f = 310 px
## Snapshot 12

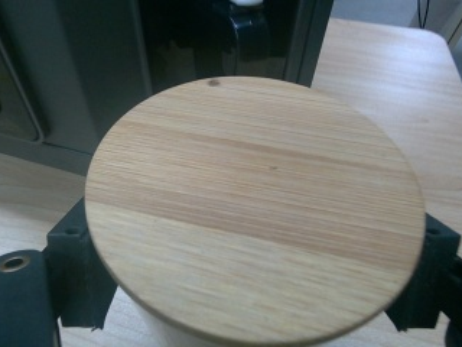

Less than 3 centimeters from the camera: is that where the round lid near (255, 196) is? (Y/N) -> N
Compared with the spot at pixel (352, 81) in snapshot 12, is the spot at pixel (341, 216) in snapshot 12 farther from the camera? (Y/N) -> N
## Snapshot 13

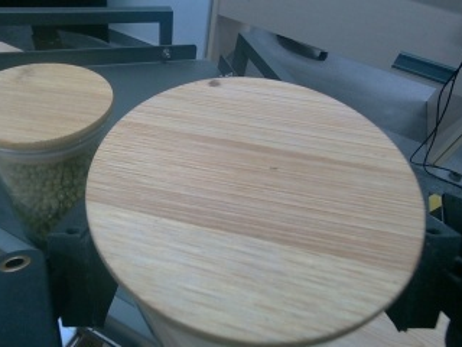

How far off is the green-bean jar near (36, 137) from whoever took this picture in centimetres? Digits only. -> 11.9
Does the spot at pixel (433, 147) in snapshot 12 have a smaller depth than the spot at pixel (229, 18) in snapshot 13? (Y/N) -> Y
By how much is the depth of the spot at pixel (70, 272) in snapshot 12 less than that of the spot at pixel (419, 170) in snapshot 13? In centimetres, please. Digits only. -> 143.4
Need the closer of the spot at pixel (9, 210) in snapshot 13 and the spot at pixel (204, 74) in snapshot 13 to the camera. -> spot at pixel (9, 210) in snapshot 13
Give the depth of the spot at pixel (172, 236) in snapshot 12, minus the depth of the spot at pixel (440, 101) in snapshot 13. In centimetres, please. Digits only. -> -136.6
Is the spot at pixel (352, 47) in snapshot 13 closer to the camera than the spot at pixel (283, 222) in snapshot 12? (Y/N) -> N
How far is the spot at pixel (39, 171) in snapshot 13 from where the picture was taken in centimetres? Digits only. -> 13.1
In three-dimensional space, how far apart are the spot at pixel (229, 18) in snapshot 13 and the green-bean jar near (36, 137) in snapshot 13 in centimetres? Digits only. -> 161.0
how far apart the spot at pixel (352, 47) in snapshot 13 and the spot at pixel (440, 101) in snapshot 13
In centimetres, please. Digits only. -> 44.8
